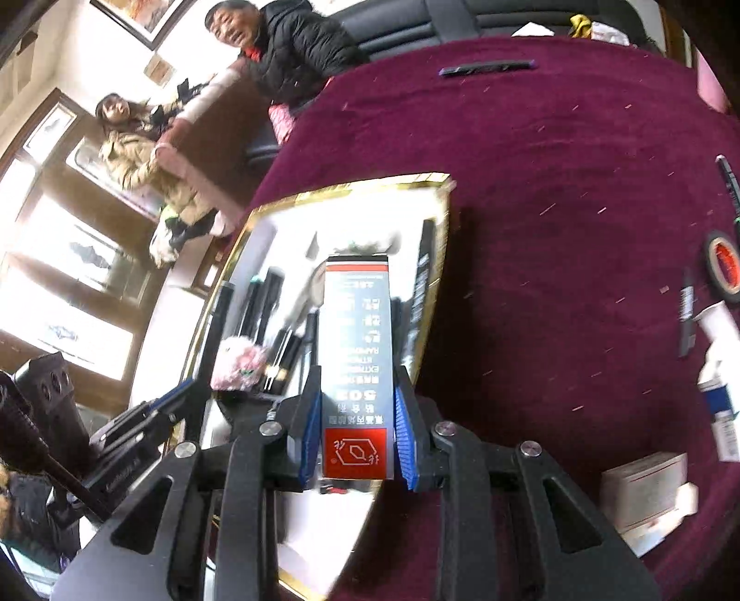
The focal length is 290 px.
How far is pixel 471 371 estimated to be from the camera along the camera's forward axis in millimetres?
169

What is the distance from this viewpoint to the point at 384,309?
0.372ft

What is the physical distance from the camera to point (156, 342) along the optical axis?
204.5 cm

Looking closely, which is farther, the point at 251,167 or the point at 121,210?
the point at 121,210

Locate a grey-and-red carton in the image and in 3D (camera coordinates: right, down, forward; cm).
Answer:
(356, 343), at (0.0, 1.5, 10.8)

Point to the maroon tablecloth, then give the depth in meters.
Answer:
(554, 231), 0.169 meters

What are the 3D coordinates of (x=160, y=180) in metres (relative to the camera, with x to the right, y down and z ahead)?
(-1.003, -0.632, 1.107)

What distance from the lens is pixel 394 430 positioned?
9.6 cm

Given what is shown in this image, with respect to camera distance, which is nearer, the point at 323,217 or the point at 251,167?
the point at 323,217

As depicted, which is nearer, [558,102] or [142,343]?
[558,102]

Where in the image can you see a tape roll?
(723, 266)

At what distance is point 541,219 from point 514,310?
0.079 m

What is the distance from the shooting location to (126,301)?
7.033 ft

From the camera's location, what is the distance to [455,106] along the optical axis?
0.892 feet

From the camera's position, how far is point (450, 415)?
0.541ft

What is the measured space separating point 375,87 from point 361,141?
16.6cm

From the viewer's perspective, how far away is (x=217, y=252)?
115.4cm

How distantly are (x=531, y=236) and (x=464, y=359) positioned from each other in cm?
10.6

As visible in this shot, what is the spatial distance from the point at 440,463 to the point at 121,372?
3.167 metres

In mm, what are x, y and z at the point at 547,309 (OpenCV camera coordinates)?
(126, 4, 156)
